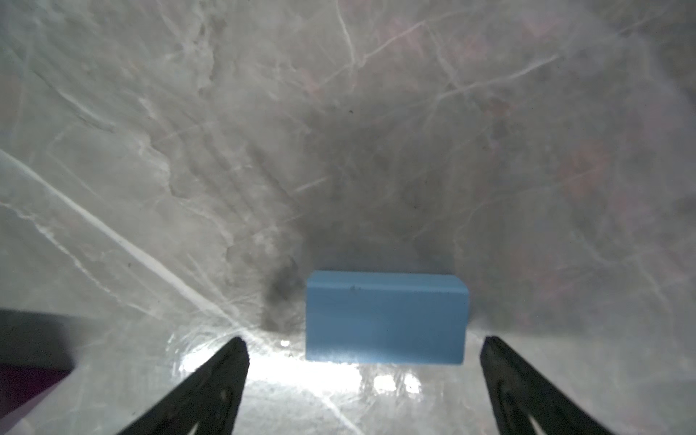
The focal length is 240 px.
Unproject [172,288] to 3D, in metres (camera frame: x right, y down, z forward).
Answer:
(-0.078, 0.030, 0.106)

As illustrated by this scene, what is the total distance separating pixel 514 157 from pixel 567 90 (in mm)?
32

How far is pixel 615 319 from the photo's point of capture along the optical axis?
10.8 cm

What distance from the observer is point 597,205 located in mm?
103

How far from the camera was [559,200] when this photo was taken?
0.339 ft

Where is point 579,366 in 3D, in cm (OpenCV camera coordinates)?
(10.3, 6.4, 11.0)

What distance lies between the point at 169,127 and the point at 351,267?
0.092 meters

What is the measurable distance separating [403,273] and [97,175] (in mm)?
134

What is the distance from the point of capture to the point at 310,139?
100 mm

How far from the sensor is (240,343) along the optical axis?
93 millimetres

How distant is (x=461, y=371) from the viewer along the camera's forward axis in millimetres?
110

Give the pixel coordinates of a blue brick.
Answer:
(385, 319)

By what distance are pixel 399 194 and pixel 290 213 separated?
0.046 metres

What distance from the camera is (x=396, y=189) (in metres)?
0.102

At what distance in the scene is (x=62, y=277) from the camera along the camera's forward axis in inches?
4.15
